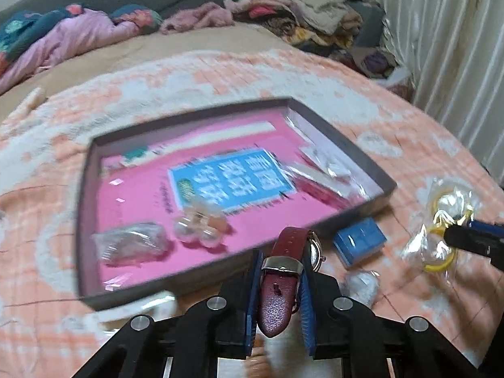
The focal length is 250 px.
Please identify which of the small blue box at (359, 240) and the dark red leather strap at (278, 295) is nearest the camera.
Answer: dark red leather strap
